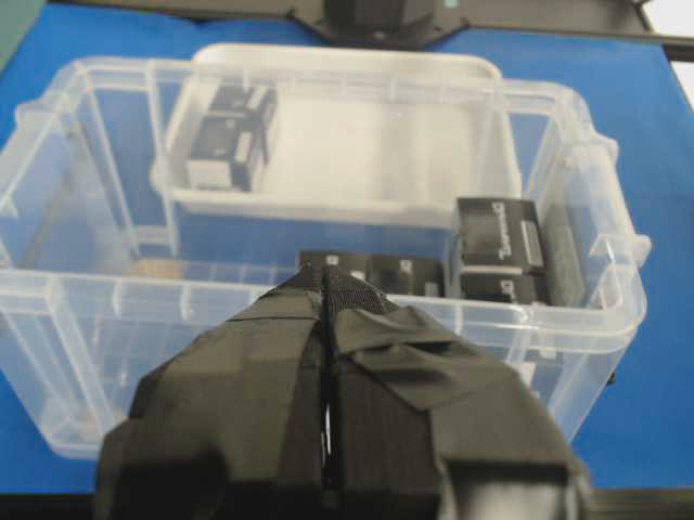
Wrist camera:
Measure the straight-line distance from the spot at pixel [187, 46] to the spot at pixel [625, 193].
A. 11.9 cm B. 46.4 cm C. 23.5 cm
B
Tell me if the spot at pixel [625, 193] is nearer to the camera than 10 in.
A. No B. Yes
A
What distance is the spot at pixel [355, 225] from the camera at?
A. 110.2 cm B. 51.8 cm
B
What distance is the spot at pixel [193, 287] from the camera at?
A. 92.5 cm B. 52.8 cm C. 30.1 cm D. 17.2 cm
C
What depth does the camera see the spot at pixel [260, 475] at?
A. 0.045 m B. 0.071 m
B
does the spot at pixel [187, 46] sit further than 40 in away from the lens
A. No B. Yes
A
